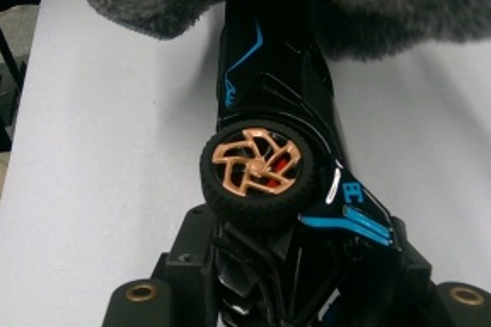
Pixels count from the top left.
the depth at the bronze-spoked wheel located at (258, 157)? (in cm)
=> Close to 7.6 cm.
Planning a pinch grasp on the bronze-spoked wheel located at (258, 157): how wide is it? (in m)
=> I'd estimate 0.023 m.
